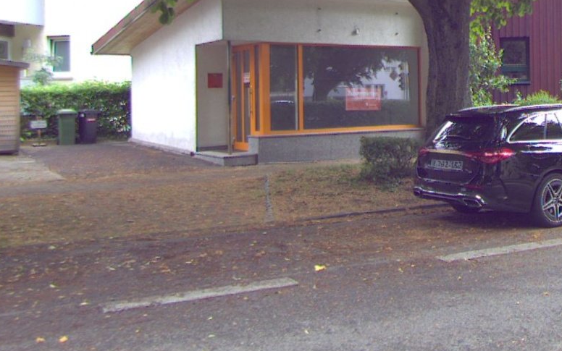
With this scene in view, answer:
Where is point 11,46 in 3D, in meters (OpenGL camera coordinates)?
(-8.68, 4.10, -24.57)

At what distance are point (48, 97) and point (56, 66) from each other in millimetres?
2405

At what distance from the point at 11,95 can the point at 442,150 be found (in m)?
12.3

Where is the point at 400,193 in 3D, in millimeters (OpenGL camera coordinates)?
(1706, -252, -10181)

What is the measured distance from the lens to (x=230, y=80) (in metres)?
16.6

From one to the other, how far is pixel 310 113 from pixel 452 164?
13.3m

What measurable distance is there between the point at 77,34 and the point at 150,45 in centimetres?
583

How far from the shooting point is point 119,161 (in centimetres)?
1506

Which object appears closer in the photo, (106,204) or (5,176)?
(106,204)

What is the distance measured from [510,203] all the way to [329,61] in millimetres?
13881

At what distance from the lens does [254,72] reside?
16.0 metres

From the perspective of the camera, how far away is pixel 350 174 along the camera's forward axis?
11.1 metres

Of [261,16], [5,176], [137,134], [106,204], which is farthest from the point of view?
[137,134]

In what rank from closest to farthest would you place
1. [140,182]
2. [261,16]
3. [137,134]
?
[140,182]
[261,16]
[137,134]

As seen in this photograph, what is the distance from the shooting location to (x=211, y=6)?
15.1 m

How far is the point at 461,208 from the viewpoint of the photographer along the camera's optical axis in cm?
958

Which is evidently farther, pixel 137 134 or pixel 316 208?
pixel 137 134

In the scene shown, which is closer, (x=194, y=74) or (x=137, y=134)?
(x=194, y=74)

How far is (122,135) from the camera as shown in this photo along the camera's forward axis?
856 inches

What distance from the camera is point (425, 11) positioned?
10950 millimetres

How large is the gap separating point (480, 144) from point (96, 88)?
1550cm

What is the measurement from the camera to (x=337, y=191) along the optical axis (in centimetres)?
1021

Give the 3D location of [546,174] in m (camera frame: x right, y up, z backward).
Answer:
(3.16, -0.01, -8.23)
